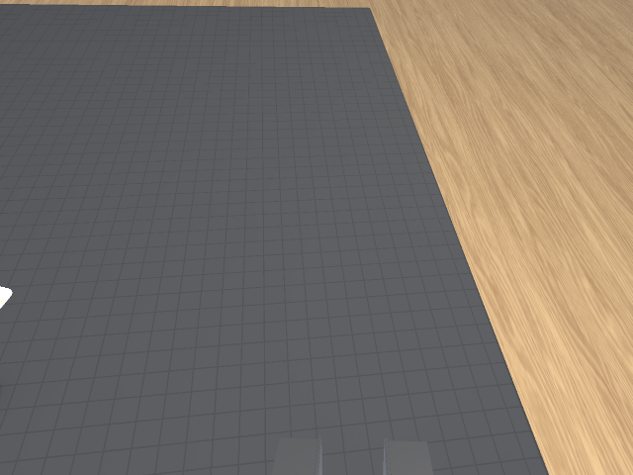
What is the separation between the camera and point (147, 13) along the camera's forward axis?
42.5 cm

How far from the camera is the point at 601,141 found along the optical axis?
5.550 ft

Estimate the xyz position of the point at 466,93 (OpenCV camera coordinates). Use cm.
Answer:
(64.8, -62.0, 189.6)

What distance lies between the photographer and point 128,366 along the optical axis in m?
0.20

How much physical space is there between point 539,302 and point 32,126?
1224 millimetres

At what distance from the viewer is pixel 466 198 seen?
1466 mm

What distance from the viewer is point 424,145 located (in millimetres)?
1648

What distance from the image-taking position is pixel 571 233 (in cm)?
136.9

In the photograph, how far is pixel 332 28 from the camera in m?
0.42

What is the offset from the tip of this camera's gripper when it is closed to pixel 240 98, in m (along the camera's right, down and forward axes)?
(-0.066, -0.163, 0.210)

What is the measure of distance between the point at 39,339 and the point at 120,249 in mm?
55

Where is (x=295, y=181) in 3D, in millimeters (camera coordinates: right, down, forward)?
(-13, -34, 276)

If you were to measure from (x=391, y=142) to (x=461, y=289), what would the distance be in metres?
0.12

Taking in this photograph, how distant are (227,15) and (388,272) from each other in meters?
0.32

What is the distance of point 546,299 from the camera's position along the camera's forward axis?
1204 mm

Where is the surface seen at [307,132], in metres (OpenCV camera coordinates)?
(-0.006, -0.073, 0.310)

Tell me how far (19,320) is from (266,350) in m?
0.11

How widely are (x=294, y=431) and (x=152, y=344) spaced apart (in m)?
0.07

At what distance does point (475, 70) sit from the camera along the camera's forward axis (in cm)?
202.7
